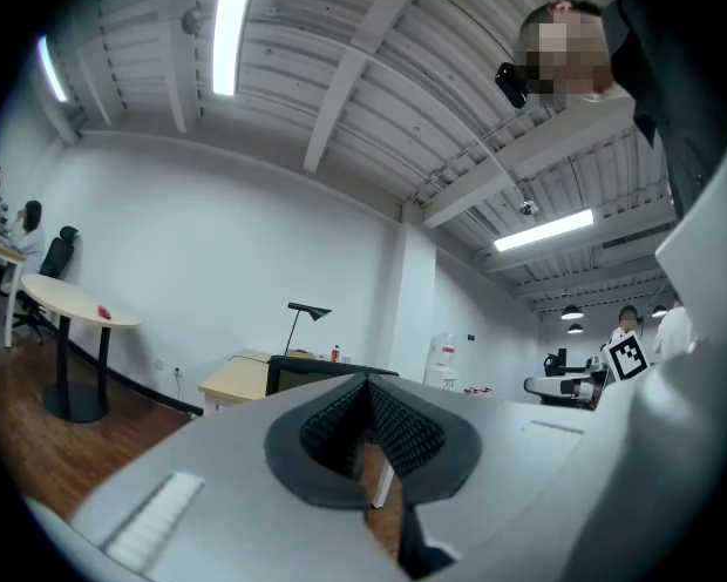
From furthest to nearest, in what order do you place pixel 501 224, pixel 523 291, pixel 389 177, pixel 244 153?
pixel 523 291 → pixel 501 224 → pixel 389 177 → pixel 244 153

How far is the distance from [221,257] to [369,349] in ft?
5.91

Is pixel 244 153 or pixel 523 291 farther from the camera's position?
pixel 523 291

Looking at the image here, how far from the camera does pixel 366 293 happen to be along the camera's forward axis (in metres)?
2.01

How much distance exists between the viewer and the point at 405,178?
1.99m

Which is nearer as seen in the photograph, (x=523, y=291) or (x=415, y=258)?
(x=415, y=258)

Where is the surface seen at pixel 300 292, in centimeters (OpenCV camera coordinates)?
(-62.2, 1.9, 168.8)

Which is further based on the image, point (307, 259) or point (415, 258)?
point (415, 258)

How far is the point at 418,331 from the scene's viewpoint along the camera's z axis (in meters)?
1.95

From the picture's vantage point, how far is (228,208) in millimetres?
1423

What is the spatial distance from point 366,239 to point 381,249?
234 millimetres

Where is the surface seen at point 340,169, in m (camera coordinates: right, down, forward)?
(-0.292, -1.547, 1.960)

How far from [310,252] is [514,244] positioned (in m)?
2.44

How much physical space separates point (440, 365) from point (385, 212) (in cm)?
214.0

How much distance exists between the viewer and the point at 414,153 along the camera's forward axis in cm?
161.4

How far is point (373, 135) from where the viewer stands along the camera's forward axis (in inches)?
59.26

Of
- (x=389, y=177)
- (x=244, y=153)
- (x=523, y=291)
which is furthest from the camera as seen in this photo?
(x=523, y=291)

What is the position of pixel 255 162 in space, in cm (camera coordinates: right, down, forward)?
(-123.1, -144.9, 153.0)

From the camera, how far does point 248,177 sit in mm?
1527

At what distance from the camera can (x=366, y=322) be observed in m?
1.97

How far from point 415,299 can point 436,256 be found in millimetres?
1049

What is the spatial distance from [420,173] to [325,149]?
118.2 cm

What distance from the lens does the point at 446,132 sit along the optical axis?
1285mm
